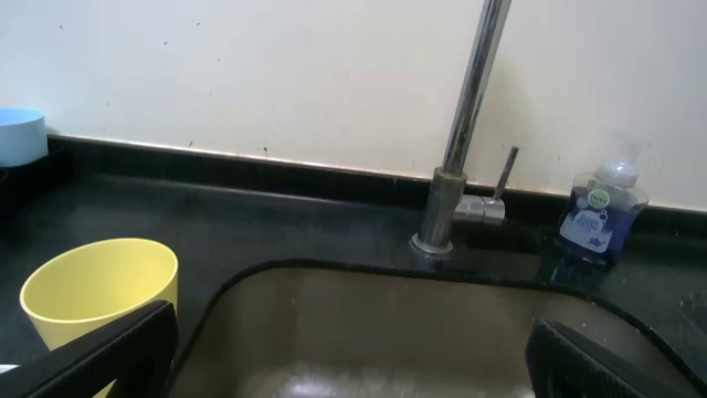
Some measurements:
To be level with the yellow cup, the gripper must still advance 97 millimetres.
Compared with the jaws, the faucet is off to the right.
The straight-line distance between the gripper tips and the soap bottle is 448 millimetres.
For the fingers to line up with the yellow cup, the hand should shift 184 millimetres to the left.
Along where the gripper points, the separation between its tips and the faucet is 282 millimetres.
